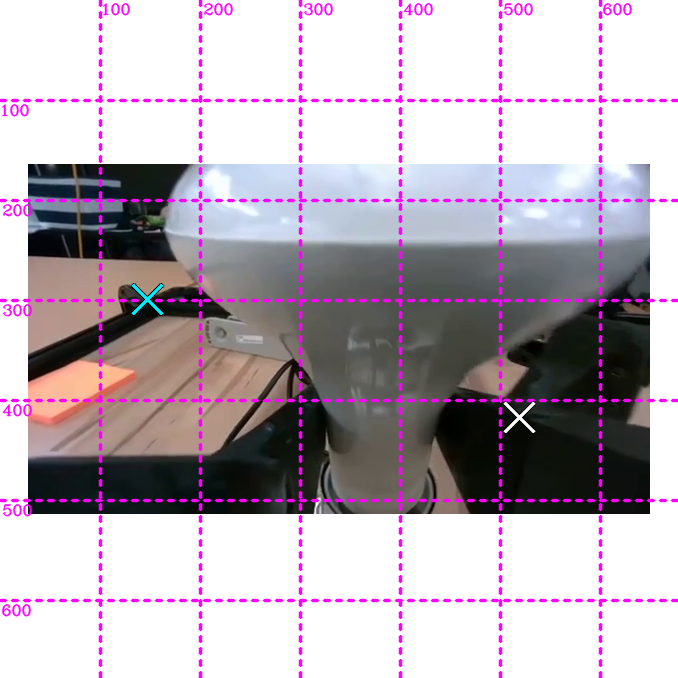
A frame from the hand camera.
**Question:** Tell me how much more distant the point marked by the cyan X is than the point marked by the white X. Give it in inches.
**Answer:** 15.6

